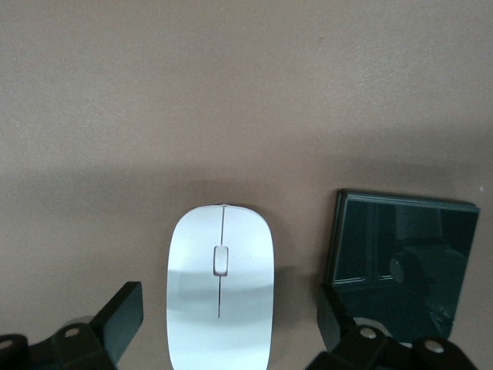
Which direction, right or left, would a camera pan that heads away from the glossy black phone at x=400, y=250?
left
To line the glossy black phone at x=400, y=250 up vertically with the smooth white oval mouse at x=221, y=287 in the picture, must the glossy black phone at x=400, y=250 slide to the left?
yes
